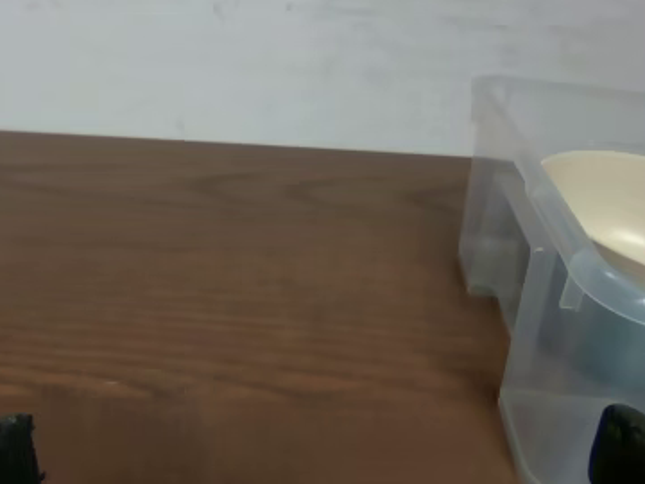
Could you estimate how far the white wall located at (174, 18) is from the camera? Round it.
about 54 centimeters

Could you estimate how much farther pixel (128, 164) is from the camera than pixel (404, 447)? Round it.
about 24 centimeters

Tell me the distance between the white wall located at (174, 18) and pixel (228, 95). Round it.
about 9 centimeters

Has pixel (197, 198) got more than 70 centimeters of space between it and the camera? Return a boolean.
false

Checking: how far is pixel (430, 458) from my camera right now? Round it.
about 30 centimeters

